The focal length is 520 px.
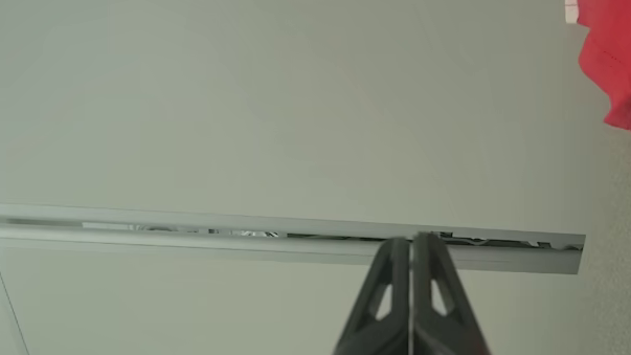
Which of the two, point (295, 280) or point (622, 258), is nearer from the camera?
point (622, 258)

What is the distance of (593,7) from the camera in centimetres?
27.6

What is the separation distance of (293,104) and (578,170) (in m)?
0.426

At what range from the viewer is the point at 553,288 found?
76.7 centimetres

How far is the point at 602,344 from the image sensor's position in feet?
1.048

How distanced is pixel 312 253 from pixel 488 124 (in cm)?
34.3

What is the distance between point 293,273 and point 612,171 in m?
0.589

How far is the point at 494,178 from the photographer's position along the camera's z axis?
28.99 inches

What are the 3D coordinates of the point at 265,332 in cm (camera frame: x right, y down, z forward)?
(-8.5, 26.5, 89.5)

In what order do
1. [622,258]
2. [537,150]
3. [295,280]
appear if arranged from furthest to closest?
1. [295,280]
2. [537,150]
3. [622,258]

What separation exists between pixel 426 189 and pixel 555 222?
20.5cm

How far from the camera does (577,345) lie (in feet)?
1.193

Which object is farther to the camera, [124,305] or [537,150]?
[124,305]

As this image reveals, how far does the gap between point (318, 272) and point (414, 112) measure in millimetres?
303

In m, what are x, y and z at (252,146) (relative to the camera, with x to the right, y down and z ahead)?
(-0.092, -0.046, 0.801)

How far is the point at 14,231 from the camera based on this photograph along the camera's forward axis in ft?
2.969

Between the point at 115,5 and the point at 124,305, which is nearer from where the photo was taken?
the point at 115,5

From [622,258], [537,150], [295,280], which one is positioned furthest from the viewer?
[295,280]

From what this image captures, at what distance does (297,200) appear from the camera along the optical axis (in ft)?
2.677

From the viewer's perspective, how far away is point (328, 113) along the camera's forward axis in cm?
76.2

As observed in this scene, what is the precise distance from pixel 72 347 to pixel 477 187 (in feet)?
2.509

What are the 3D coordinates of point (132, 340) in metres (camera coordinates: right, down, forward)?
(-0.317, 0.288, 0.952)

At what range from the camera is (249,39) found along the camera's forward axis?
75.2 centimetres
